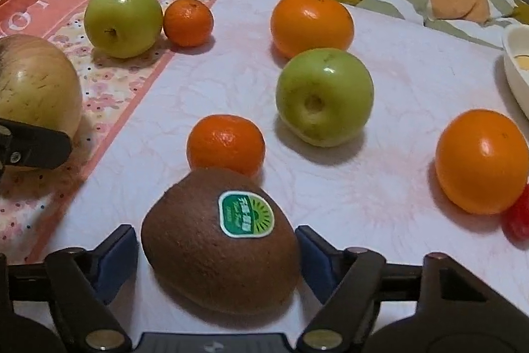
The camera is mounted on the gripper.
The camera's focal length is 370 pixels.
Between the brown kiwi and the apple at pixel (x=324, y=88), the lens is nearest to the brown kiwi.
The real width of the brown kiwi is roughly 0.062 m.
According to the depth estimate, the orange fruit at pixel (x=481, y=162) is 0.148 m from the camera.
